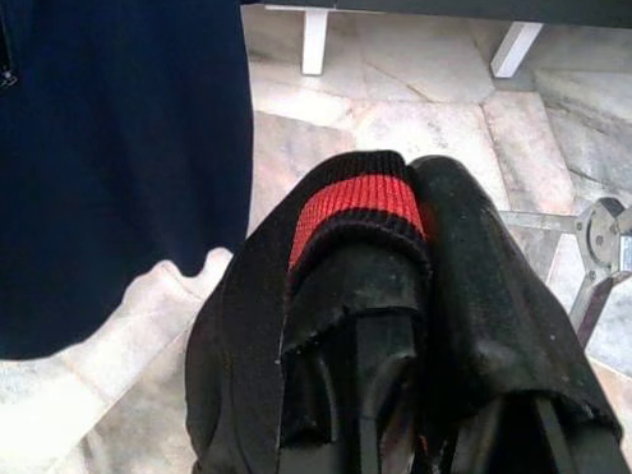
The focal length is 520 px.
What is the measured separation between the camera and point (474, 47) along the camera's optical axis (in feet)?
3.47

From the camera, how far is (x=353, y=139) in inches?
36.36

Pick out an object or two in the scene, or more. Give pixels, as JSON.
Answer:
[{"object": "red band", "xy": [351, 202]}]

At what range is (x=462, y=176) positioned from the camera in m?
0.08

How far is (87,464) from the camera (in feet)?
2.13

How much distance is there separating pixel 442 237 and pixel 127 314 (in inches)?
29.15

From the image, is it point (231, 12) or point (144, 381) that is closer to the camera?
point (231, 12)

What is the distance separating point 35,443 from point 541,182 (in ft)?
2.88

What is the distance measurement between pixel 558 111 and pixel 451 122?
0.23m

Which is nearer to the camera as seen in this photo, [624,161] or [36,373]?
[36,373]

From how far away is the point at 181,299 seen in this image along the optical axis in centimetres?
75.8

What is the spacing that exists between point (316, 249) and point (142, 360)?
711mm

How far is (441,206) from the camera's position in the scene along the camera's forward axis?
0.228ft

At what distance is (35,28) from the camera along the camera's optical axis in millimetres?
295

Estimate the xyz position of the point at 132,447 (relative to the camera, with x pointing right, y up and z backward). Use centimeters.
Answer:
(-23.0, -26.4, -66.3)

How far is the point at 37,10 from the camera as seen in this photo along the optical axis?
0.29 m

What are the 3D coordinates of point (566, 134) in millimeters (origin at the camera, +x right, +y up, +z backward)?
(483, 197, -977)

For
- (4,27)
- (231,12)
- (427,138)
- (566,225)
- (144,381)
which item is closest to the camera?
(4,27)
